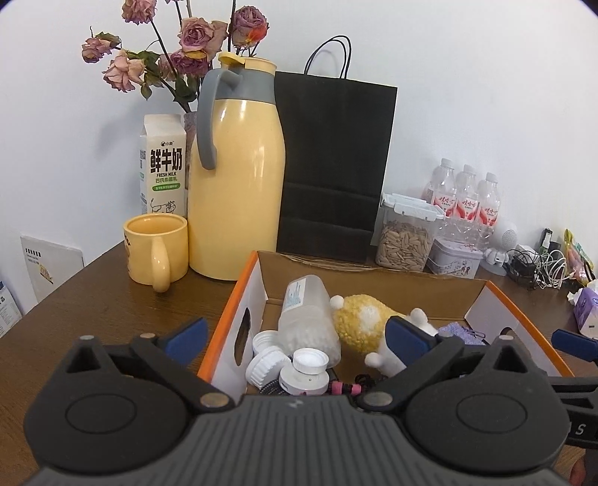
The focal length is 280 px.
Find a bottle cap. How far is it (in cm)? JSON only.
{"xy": [308, 360], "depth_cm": 21.5}
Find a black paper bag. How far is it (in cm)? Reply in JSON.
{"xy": [337, 122], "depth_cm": 43.8}
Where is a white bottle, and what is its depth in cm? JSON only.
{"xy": [441, 189], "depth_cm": 53.3}
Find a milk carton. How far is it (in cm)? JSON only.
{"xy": [163, 135], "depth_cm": 39.7}
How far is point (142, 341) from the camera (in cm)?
8.5
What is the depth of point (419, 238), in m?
0.472
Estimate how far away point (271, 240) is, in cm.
41.4
